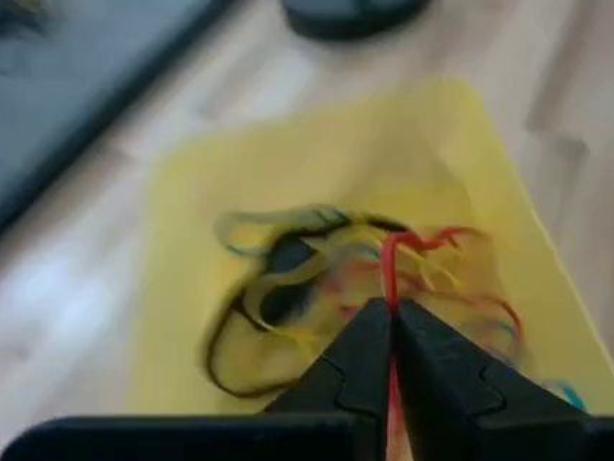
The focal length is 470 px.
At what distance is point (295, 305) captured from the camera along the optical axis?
261mm

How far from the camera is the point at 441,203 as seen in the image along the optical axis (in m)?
0.288

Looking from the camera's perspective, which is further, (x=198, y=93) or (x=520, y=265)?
(x=198, y=93)

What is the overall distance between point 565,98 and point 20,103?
250.0 centimetres

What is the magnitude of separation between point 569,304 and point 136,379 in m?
0.232

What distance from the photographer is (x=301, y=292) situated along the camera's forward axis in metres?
0.259

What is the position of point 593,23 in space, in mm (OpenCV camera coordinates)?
(225, -163, 349)

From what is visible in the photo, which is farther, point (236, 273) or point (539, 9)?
point (539, 9)

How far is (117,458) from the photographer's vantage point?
0.120ft

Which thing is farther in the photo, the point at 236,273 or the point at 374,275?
the point at 236,273

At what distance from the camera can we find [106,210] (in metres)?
0.365

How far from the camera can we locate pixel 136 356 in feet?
0.929

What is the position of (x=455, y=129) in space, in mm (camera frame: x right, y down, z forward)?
(91, -62, 280)

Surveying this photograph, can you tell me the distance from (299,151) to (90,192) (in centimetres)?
18.2

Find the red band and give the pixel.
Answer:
[387, 268]

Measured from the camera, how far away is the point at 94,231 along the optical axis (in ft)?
1.162

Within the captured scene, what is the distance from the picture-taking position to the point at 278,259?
0.876 feet

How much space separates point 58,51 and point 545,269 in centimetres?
277.6
